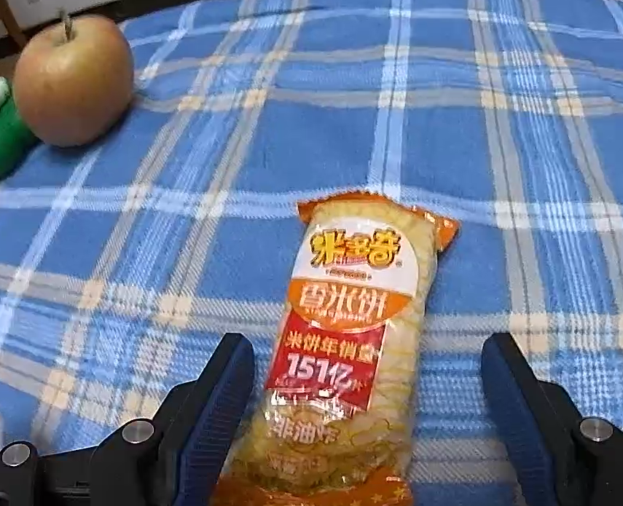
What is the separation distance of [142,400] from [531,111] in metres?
0.189

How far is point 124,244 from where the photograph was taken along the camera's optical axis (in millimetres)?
166

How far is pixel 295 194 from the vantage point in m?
0.165

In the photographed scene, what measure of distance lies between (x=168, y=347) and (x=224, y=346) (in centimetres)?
3.4

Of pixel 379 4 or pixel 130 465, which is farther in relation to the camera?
pixel 379 4

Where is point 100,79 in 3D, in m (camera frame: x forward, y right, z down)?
(0.186, -0.103, -0.079)

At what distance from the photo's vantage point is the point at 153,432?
0.263ft

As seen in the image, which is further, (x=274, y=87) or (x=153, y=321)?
(x=274, y=87)

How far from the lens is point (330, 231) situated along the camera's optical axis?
0.128 metres

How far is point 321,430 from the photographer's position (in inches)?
3.87

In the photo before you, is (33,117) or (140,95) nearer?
(33,117)

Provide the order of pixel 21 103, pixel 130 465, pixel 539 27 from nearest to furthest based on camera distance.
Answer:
1. pixel 130 465
2. pixel 21 103
3. pixel 539 27

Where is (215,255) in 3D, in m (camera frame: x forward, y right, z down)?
(0.155, -0.034, 0.001)

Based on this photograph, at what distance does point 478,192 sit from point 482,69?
84 millimetres

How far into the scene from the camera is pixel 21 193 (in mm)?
201

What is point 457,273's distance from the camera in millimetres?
135

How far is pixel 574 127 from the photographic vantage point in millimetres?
164

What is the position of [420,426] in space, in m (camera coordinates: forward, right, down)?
(0.111, 0.027, 0.046)

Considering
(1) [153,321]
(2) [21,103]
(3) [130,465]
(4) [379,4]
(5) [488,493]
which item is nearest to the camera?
(3) [130,465]

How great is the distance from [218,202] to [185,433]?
10.5 centimetres

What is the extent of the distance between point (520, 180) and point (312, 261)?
0.087 m

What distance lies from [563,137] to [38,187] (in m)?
0.250

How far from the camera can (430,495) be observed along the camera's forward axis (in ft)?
0.325
